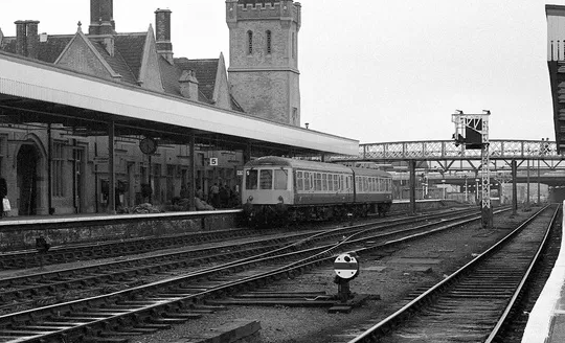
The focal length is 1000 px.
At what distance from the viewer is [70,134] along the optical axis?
3707 centimetres

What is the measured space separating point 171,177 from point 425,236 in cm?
1836

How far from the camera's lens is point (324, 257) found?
23.1 m

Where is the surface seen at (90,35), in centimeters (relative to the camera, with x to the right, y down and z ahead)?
(-1130, -804, 5876)

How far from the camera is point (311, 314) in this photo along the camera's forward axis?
13.5m

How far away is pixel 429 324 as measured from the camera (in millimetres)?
12420

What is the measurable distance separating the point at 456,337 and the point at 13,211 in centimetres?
2711

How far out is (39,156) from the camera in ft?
122

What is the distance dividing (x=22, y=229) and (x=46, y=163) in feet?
39.4

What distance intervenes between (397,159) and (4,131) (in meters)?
46.8

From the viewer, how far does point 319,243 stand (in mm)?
29681

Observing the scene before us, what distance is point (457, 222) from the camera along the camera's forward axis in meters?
45.9

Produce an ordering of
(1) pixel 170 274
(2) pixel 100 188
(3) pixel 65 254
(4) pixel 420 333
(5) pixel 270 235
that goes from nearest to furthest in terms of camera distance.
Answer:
1. (4) pixel 420 333
2. (1) pixel 170 274
3. (3) pixel 65 254
4. (5) pixel 270 235
5. (2) pixel 100 188

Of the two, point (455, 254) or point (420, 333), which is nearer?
point (420, 333)

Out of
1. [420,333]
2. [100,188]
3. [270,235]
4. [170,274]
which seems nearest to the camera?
[420,333]

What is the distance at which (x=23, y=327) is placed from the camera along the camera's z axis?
36.8ft

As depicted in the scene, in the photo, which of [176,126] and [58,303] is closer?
[58,303]

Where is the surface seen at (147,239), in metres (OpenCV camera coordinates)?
(-3.95, 2.00, 29.04)

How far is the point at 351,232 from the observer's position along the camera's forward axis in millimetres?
35240

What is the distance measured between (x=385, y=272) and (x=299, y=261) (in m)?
2.02

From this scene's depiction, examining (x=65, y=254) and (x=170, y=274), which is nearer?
(x=170, y=274)

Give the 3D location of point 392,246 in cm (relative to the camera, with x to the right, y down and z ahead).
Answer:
(304, 206, 2760)

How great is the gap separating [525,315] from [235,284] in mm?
4909
